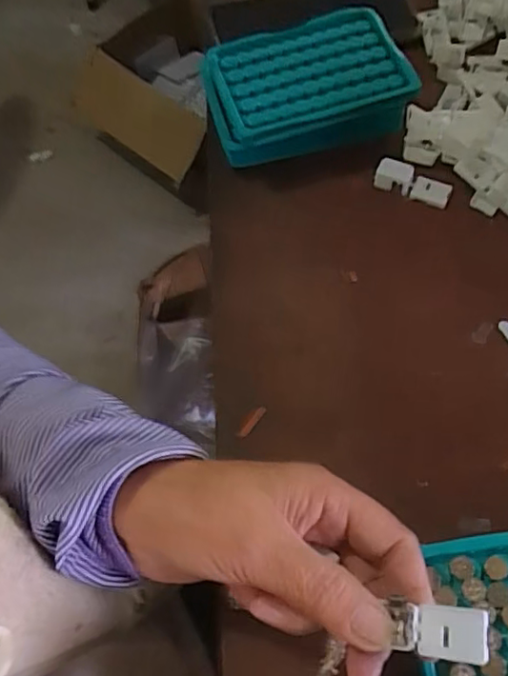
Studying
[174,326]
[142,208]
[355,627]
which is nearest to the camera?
[355,627]

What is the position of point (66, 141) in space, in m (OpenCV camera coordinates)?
(-0.474, -0.496, 1.684)

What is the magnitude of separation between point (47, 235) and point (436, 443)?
4.919 feet

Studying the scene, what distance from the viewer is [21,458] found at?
0.886ft

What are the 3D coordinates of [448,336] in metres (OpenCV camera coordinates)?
(0.127, -0.001, 0.365)

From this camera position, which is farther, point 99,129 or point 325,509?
point 99,129

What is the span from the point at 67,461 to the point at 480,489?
220mm

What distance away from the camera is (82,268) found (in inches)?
63.18

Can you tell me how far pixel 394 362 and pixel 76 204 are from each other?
1.423m

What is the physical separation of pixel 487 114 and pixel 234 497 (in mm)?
344

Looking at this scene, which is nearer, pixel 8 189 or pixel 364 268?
pixel 364 268

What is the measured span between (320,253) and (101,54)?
1445mm

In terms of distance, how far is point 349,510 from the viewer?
23.8 centimetres

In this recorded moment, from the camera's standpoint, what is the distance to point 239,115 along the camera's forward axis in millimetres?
438

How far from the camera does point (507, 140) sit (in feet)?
1.342

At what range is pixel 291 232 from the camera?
1.416 ft

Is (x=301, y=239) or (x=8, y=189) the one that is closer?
(x=301, y=239)

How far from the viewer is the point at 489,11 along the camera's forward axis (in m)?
0.510

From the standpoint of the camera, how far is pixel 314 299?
1.294 ft

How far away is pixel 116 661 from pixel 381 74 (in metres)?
0.427

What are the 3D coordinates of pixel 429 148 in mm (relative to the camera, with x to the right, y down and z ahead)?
(133, -139, 442)

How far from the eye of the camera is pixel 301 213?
440 millimetres

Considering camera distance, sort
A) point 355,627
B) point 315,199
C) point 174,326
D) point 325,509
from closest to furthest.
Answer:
point 355,627 → point 325,509 → point 315,199 → point 174,326
